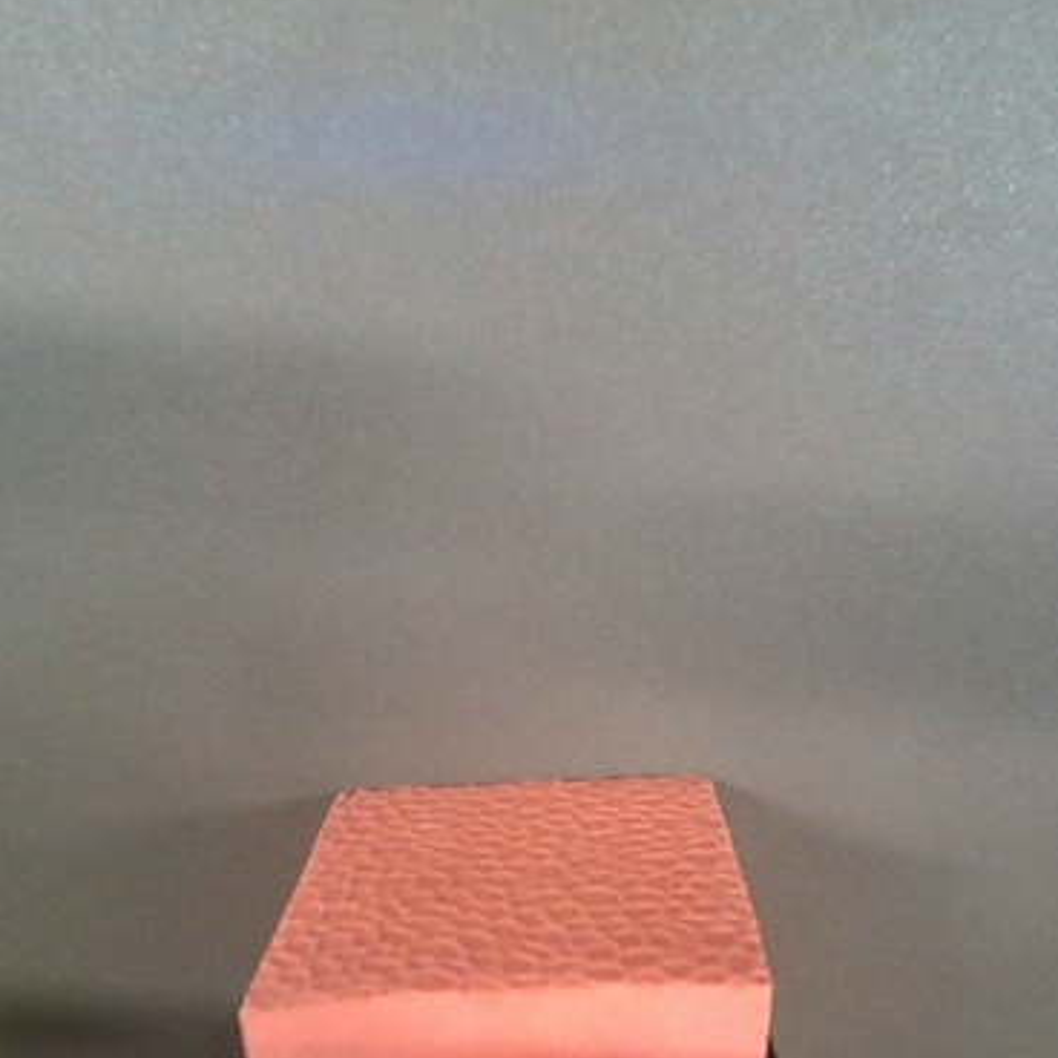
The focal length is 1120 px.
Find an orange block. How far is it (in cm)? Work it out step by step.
Pixel: (501, 1019)
Edge pixels: (248, 1056), (763, 1056)
Apparent size = 763 - 248 = 515 px
Actual size ≈ 5.7 cm
Distance = focal length * actual size / apparent size = 1120 * 5.7 / 515 = 12.4 cm
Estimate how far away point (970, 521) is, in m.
0.166
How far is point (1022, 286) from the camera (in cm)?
15.5
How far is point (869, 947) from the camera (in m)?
0.188
